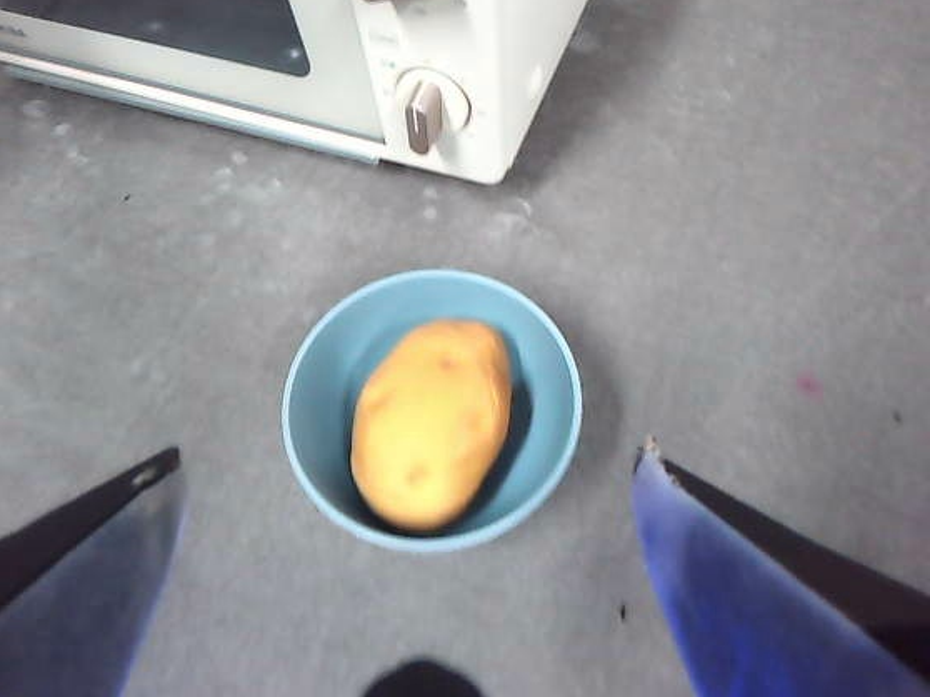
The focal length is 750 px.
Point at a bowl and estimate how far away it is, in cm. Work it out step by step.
Position in the image: (322, 406)
Endpoints: (282, 411), (580, 411)
Apparent size = 580 − 282 = 298 px
Real size ≈ 11.9 cm
Distance = focal length × real size / apparent size = 750 × 11.9 / 298 = 29.9 cm
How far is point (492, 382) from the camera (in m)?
0.307
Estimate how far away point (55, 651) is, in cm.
8.9
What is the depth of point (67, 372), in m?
0.393
